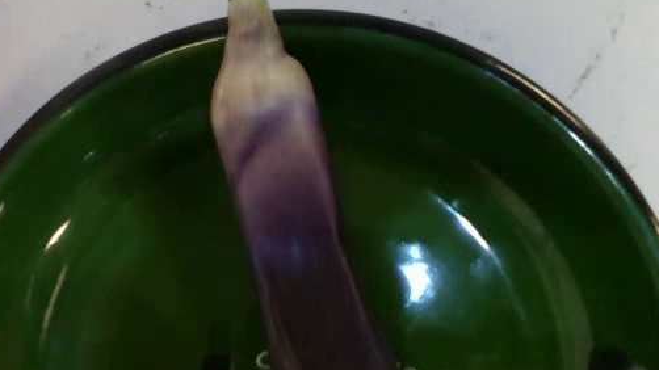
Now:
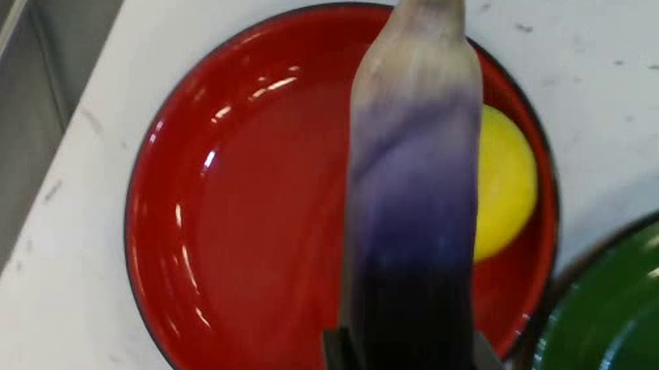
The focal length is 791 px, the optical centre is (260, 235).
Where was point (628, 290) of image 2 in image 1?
[93, 204]
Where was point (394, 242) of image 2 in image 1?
moved
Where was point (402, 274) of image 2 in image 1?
moved
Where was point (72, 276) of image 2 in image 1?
out of view
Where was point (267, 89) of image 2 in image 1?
out of view
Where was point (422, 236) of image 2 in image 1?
moved
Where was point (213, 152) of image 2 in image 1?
out of view
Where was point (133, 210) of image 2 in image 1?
out of view
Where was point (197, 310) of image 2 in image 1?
out of view
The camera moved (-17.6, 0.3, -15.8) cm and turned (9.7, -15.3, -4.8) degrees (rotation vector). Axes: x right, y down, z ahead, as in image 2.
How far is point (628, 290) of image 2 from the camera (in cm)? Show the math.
Match in image 1: (93, 204)
Lens distortion: small
With the camera's turn undone = (93, 204) rotated by (-9.7, 15.3, 4.8) degrees = (304, 334)
Shift in x = 304 - 628 = -324 px
Pixels from centre = 304 - 260 = 44 px
Depth = (focal length × move right - pixels from centre × move ahead) / shift = (791 × (-17.6) - 44 × (-15.8)) / (-324) = (-13921.6 - (-695.2)) / (-324) = -13226.4 / (-324) = 40.8 cm
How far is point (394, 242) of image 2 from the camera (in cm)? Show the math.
Match in image 1: it moved, so can't triangulate
Depth by eye ≈ 15.2 cm
